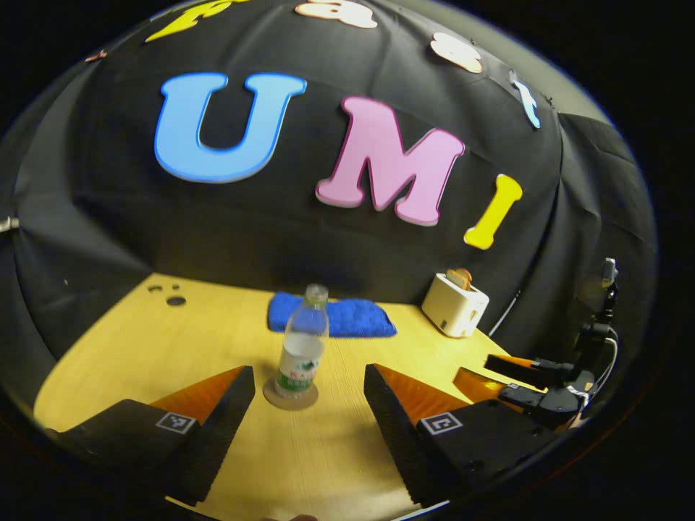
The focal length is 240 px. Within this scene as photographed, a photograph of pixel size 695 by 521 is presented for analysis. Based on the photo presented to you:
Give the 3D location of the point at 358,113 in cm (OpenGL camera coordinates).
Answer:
(4.3, 39.6, -45.1)

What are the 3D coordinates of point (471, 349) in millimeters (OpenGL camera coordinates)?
(417, -318, -627)

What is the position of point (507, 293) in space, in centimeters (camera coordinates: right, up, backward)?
(74.9, -16.4, -87.9)

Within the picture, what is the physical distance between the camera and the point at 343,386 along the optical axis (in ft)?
1.279

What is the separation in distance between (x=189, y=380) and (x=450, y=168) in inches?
32.86

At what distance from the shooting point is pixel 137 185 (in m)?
0.388

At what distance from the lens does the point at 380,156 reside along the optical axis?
1.686ft

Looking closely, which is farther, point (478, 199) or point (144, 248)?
point (478, 199)

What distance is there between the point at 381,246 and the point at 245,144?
0.466 meters

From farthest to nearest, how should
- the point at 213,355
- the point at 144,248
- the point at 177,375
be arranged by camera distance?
1. the point at 144,248
2. the point at 213,355
3. the point at 177,375

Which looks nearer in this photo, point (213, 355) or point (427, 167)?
point (213, 355)

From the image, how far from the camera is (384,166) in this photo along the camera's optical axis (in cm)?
52.8

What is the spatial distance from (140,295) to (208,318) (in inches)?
8.90

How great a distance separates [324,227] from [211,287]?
380mm

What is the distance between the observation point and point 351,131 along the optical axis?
47.0 centimetres

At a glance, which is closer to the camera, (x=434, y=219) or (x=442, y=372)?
(x=442, y=372)

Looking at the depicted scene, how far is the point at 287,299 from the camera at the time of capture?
1.972 ft

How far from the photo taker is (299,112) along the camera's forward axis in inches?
16.61

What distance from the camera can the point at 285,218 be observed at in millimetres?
541

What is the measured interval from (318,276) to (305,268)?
0.154 ft

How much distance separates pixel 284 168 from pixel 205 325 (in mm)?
447

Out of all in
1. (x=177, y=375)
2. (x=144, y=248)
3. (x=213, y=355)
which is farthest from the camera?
(x=144, y=248)

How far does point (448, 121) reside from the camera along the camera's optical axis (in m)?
0.514
